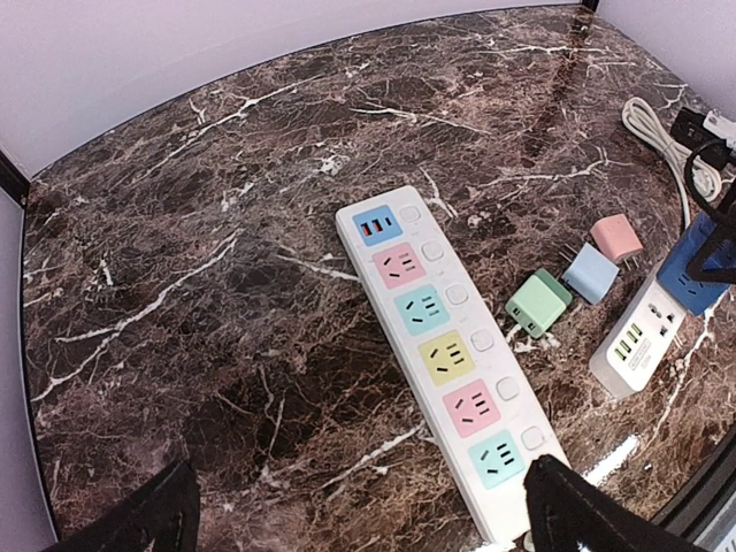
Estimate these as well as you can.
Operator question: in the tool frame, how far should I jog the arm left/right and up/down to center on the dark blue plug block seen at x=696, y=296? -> Go 295 millimetres to the right and 33 millimetres down.
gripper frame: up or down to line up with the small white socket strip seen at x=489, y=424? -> Shift down.
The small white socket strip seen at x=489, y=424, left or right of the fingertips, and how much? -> 90 millimetres to the right, approximately.
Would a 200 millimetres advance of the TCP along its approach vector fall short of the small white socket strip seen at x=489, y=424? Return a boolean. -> false
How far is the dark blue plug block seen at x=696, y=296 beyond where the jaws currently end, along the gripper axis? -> It's 170 millimetres.
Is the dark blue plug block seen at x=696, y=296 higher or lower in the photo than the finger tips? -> The dark blue plug block seen at x=696, y=296 is higher in the photo.
